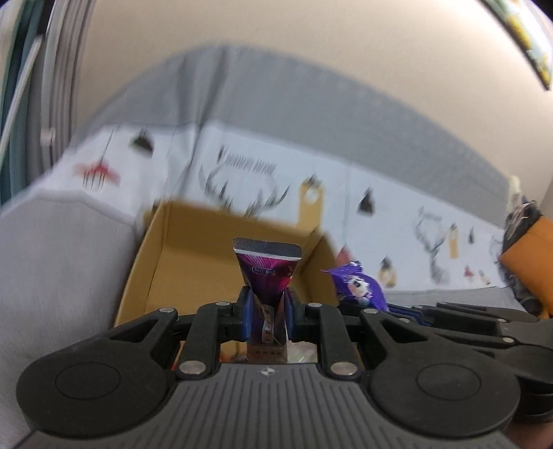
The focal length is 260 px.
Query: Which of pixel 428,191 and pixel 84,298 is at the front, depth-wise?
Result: pixel 84,298
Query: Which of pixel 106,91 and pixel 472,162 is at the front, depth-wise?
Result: pixel 106,91
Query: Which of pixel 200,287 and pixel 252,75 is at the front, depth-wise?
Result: pixel 200,287
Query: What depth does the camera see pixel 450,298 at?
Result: about 24.5 in
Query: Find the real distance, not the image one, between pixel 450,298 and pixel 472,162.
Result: about 22.4 in
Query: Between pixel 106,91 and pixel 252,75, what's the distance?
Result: about 20.5 in
